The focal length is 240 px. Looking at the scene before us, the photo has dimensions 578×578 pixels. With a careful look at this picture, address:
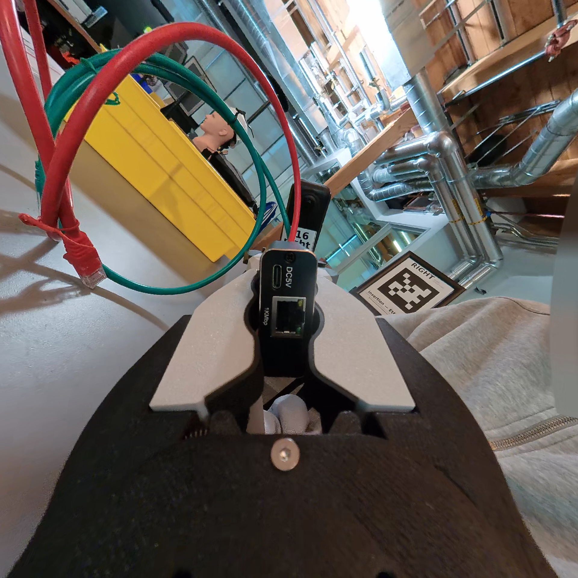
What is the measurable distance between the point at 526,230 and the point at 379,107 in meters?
2.099

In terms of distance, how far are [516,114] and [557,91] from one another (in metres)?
0.331

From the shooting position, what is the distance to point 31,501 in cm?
7.7

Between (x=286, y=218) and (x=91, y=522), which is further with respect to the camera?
(x=286, y=218)

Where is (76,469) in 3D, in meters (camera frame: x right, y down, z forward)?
(-0.045, 0.038, 0.051)

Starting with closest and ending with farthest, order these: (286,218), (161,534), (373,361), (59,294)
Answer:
1. (161,534)
2. (373,361)
3. (59,294)
4. (286,218)

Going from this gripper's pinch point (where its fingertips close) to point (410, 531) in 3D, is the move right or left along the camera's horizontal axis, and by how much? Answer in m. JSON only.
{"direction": "right", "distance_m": 0.022}

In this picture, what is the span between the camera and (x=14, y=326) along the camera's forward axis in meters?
0.108

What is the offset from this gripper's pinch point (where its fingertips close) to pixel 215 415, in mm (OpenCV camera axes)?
(-17, 41, -84)

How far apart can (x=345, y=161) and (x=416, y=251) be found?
2024 mm

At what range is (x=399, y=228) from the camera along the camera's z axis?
12.719 ft

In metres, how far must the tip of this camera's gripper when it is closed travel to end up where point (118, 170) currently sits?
0.350

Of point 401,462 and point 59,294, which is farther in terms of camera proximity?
point 59,294

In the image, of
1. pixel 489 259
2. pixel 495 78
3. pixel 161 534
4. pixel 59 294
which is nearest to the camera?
pixel 161 534

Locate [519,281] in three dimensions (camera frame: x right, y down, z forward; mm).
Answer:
(2430, -74, 2553)

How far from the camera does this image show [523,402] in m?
0.244

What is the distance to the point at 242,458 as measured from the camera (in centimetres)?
4.9

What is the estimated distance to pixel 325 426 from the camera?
27.0 centimetres

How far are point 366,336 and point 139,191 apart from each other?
402 mm

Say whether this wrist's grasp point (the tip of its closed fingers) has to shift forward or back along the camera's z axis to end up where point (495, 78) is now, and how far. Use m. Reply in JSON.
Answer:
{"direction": "forward", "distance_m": 1.674}

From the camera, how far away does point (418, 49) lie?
2058 mm

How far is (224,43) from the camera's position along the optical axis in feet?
0.404

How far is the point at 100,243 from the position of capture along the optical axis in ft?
0.653

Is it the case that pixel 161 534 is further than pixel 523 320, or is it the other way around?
pixel 523 320

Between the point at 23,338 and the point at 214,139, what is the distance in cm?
198.1

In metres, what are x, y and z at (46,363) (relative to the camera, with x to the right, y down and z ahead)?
(-0.108, 0.033, 0.108)

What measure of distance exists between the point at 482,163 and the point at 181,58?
306.2 centimetres
